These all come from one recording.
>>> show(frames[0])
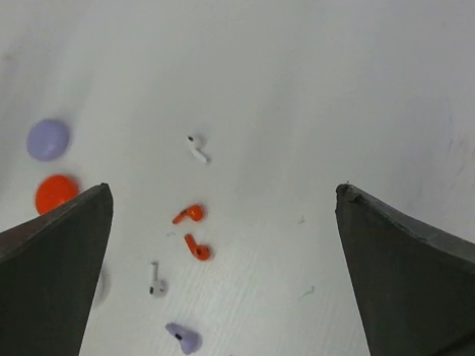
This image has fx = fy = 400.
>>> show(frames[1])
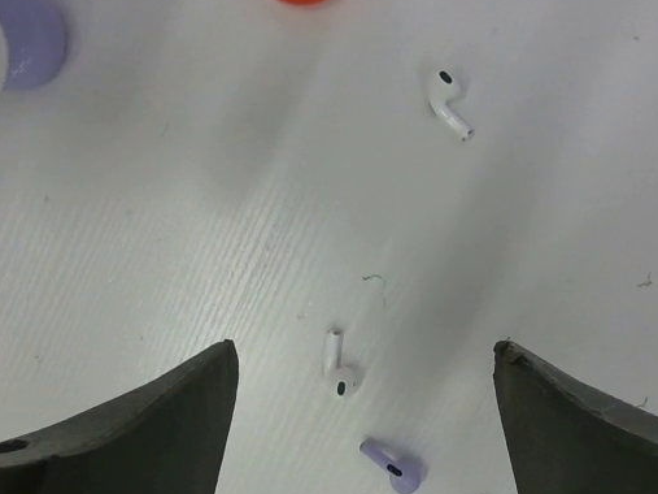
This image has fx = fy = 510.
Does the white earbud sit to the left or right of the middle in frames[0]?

Left.

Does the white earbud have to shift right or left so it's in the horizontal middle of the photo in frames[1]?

Left.

